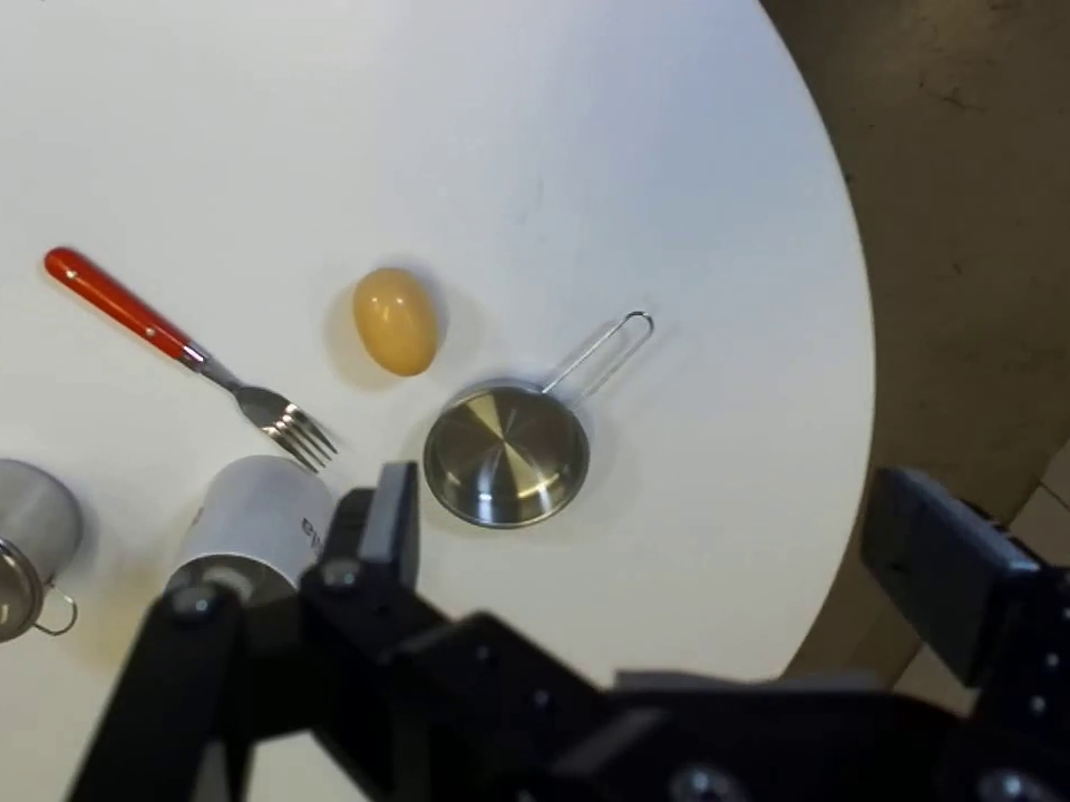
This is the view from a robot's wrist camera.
the egg longest dimension (cm) ... 6.0
Euclidean distance the egg at <397, 321> to the red handle at <75, 271> (cm) ... 17.9
lens-to-egg distance (cm) ... 43.3
true width of the egg (cm) ... 4.3
